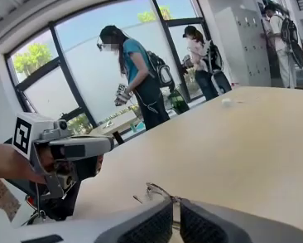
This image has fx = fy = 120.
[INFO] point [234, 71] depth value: 2.00 m
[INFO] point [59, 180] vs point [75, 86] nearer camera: Point [59, 180]
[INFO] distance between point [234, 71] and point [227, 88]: 0.74 m
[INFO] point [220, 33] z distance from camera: 1.89 m
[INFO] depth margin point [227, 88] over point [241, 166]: 1.43 m
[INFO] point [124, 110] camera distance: 2.18 m
